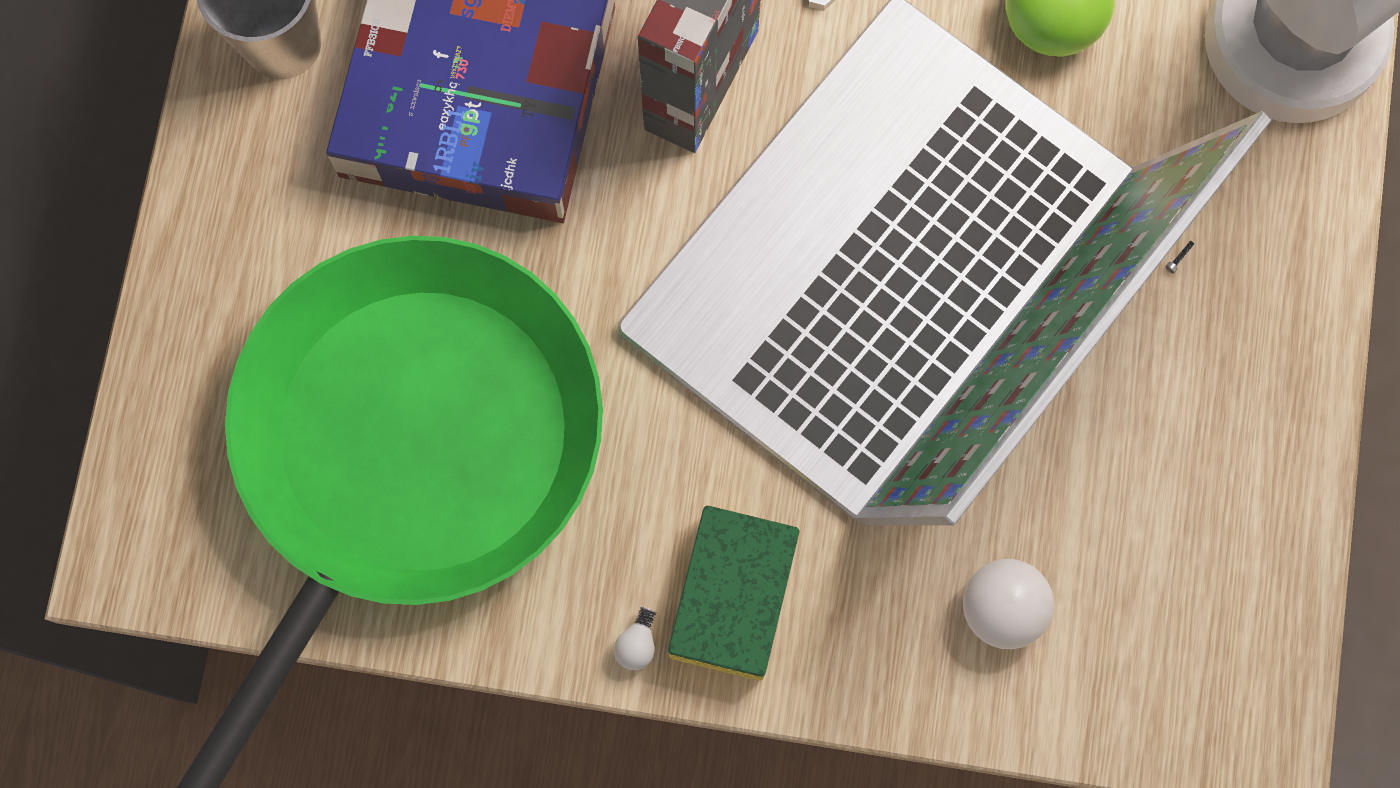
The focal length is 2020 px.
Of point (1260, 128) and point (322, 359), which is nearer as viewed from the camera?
point (1260, 128)

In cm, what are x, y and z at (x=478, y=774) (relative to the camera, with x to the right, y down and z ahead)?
(-24.0, 41.3, 219.4)

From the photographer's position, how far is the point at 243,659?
2.221 meters

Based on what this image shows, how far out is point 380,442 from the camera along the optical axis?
4.338 ft

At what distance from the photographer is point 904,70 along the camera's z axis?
1.372 meters

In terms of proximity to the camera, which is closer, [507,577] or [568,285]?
[507,577]

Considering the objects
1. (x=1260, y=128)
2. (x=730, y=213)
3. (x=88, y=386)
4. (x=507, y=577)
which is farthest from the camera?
(x=88, y=386)

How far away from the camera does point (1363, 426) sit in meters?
1.558

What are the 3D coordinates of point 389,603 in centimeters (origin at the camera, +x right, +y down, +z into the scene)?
(-19.3, 13.0, 125.8)

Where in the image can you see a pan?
(403, 439)

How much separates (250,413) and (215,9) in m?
0.266

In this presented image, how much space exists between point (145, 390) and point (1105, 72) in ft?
2.235

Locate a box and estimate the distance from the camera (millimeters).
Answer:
[691, 63], 1216 millimeters

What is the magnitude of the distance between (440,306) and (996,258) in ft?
1.216

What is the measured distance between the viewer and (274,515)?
4.217ft

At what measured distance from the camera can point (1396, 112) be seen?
5.251ft

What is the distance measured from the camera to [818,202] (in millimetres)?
1351

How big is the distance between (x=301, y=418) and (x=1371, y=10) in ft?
2.348

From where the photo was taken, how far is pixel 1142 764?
128.2 centimetres
